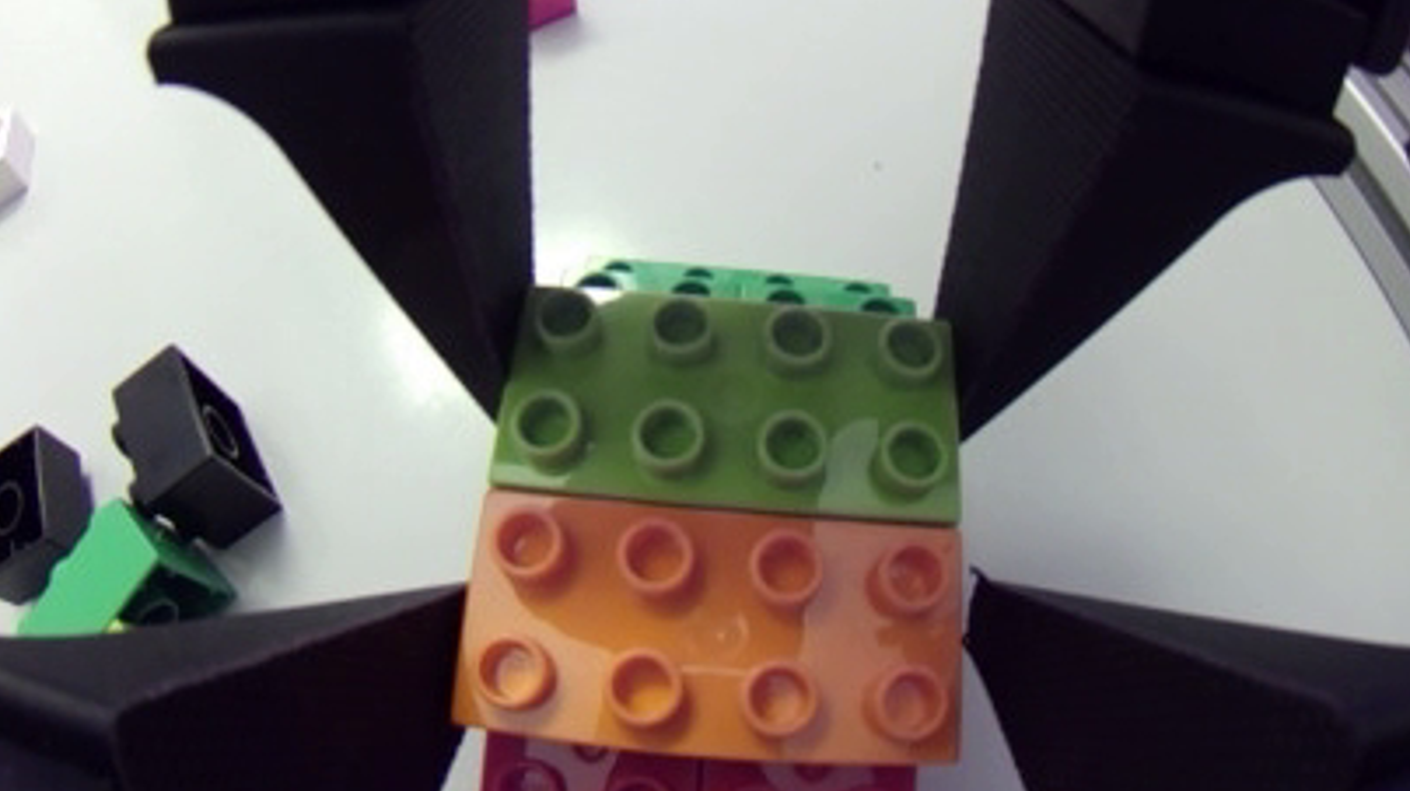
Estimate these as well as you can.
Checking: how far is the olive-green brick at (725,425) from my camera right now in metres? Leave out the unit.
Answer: 0.104
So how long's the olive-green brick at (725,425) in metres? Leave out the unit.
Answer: 0.062
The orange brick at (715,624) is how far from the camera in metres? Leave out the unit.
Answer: 0.093
